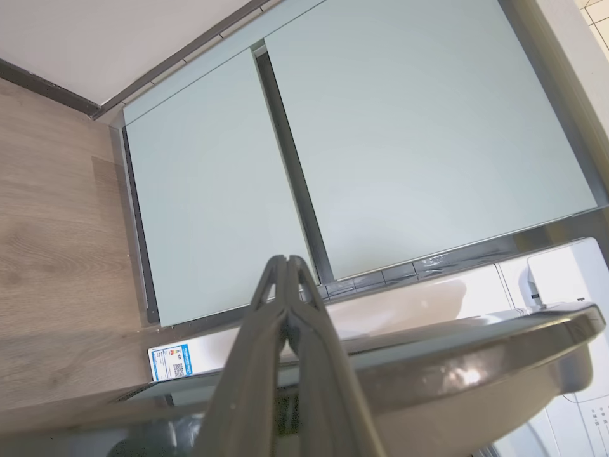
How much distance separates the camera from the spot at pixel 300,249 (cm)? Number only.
53
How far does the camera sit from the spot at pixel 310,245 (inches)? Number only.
21
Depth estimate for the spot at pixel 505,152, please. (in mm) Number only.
441
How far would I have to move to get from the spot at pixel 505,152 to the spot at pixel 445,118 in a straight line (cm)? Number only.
10
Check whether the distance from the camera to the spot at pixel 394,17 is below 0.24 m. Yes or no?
No
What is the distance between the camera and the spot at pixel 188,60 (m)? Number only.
0.69
